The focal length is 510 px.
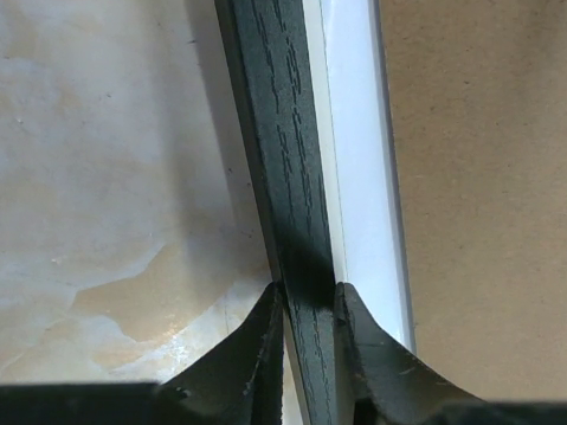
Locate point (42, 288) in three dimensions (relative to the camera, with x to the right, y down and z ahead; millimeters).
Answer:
(-61, 19, 131)

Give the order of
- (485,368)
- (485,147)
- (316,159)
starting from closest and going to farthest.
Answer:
(316,159)
(485,147)
(485,368)

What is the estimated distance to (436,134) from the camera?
0.467 feet

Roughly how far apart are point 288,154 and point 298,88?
16 mm

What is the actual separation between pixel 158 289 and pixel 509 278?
0.122 metres

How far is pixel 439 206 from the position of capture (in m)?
0.155

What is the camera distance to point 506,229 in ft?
0.550

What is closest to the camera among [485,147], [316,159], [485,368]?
[316,159]

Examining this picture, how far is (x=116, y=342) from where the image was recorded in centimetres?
14.7

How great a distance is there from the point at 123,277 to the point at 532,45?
12.6cm

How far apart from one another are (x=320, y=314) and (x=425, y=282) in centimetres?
4.2

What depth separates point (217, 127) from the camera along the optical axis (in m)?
0.126

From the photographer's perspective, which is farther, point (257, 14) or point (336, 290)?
point (336, 290)

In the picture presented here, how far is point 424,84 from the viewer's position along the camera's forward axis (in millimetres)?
134

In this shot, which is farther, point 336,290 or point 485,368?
point 485,368

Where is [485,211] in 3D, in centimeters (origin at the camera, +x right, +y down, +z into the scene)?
(6.6, 0.0, 16.2)

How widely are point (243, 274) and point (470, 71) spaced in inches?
3.32

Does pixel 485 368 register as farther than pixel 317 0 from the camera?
Yes

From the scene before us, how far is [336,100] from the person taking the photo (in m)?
0.128

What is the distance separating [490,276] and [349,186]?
0.072 metres

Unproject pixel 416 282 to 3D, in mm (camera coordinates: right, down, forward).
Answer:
(44, 23, 168)

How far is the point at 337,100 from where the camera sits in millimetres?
128

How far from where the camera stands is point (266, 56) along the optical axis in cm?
11.3
